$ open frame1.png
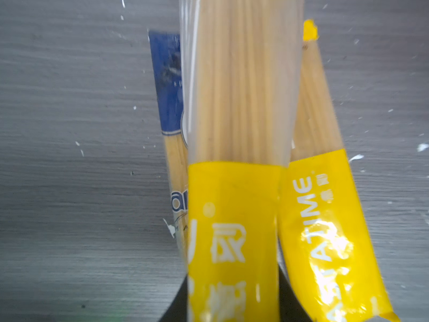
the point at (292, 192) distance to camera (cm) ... 16
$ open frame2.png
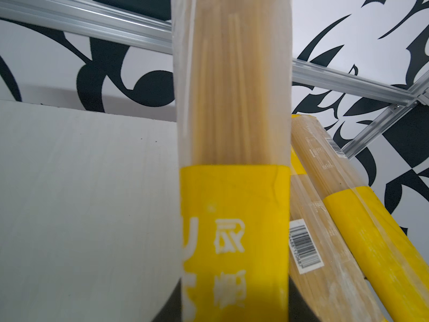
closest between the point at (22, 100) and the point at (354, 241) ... point at (354, 241)
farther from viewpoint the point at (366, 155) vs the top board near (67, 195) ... point at (366, 155)
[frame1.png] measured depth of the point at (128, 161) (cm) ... 20
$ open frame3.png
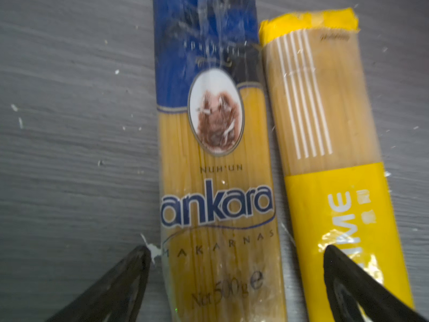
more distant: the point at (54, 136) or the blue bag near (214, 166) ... point at (54, 136)
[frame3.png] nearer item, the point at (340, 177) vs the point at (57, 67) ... point at (340, 177)
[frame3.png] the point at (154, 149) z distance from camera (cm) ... 14
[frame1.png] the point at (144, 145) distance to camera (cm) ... 20
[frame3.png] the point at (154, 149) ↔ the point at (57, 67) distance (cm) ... 9
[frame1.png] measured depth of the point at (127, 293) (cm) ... 19
